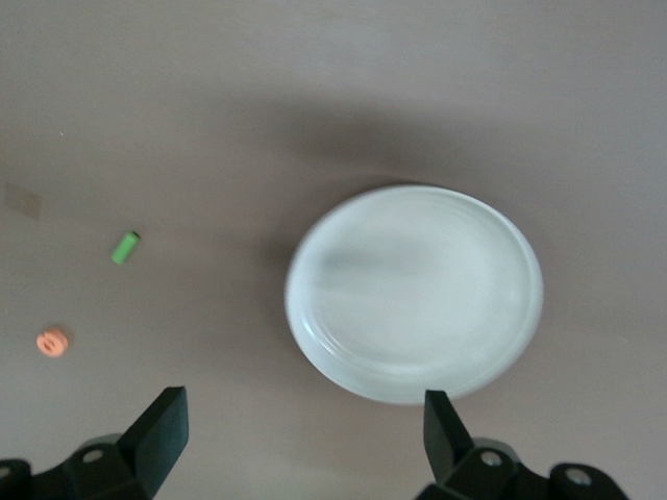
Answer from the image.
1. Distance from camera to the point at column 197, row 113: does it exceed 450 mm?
no
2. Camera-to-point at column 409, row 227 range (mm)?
around 317 mm
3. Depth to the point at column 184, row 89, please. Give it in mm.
around 292 mm
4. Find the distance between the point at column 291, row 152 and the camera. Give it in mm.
around 305 mm
